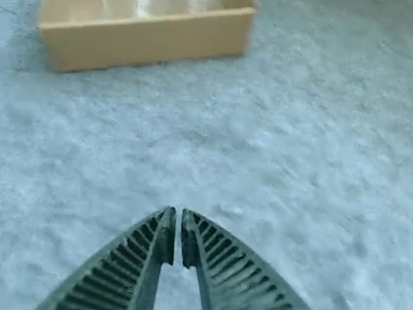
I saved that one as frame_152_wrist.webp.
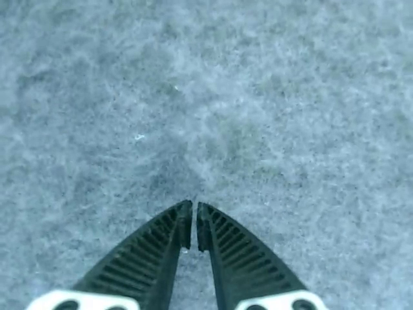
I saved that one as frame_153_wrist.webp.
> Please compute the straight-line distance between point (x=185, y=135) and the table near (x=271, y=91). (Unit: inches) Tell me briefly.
Close to 2 inches.
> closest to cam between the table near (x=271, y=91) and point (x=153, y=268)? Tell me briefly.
Going with point (x=153, y=268).
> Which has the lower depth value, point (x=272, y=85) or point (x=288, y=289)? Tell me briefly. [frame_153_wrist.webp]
point (x=288, y=289)
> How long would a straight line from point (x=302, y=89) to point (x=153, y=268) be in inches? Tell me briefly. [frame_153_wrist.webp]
About 4 inches, straight-line.
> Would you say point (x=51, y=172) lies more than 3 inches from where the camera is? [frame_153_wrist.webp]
yes
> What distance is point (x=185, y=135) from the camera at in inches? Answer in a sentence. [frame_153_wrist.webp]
It's 6 inches away.
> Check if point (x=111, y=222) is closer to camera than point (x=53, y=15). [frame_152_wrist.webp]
yes
